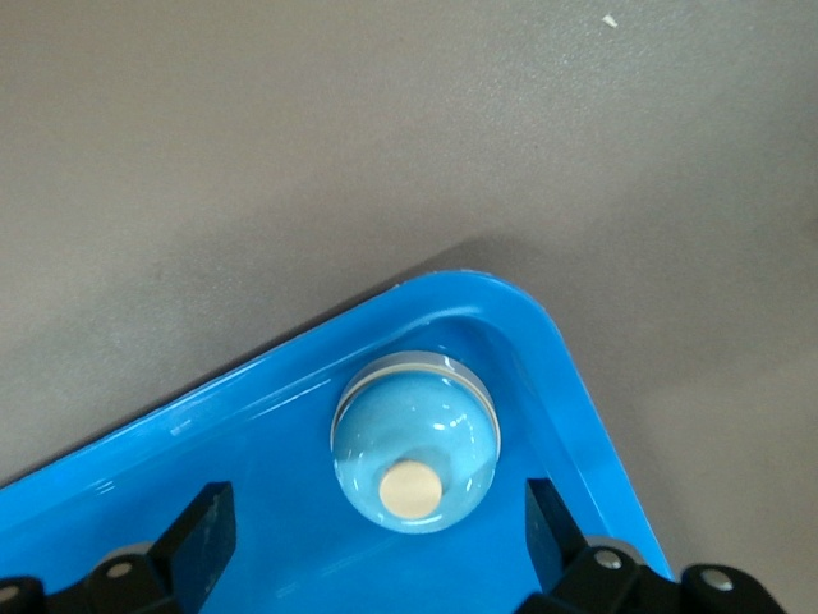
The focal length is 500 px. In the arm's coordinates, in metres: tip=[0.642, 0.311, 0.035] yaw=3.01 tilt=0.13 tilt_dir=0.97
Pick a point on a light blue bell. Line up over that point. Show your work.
Light blue bell: pixel (416, 439)
Where the gripper would land: (379, 489)
Gap right in the image ~ 0.012 m
Gap up in the image ~ 0.017 m
Image right, in the arm's axes = (cos(yaw), sin(yaw)) = (cos(3.01), sin(3.01)) = (-0.991, 0.131)
Image up, in the arm's axes = (-sin(yaw), cos(yaw)) = (-0.131, -0.991)
Move = gap right * image right + gap up * image up = 0.012 * (-0.991, 0.131) + 0.017 * (-0.131, -0.991) = (-0.014, -0.015) m
Goal = tip + move = (0.642, 0.311) + (-0.014, -0.015) = (0.628, 0.296) m
Distance to move = sqrt((-0.014)**2 + (-0.015)**2) = 0.021 m
Lined up to begin with (within 0.02 m)? 0.021 >= 0.02, so no
